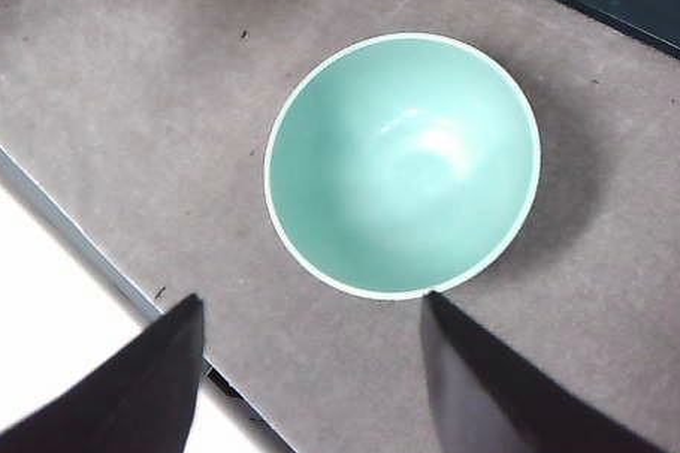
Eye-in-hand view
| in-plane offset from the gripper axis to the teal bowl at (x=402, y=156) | Right 1.9 inches / down 2.1 inches. |
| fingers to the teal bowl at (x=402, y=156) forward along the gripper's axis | 8.4 inches. |
